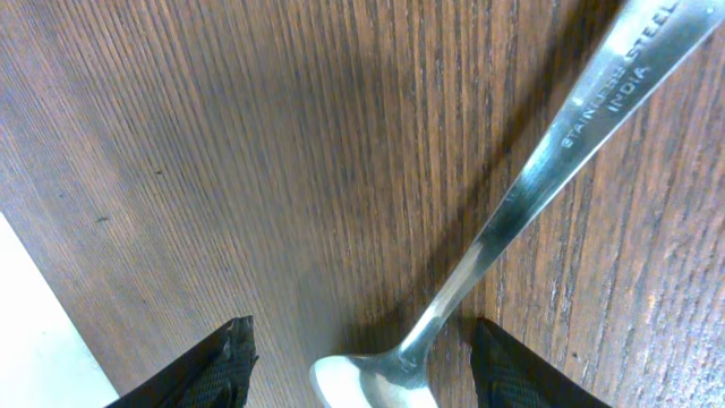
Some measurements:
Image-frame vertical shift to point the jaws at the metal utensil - up
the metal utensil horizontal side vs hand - right
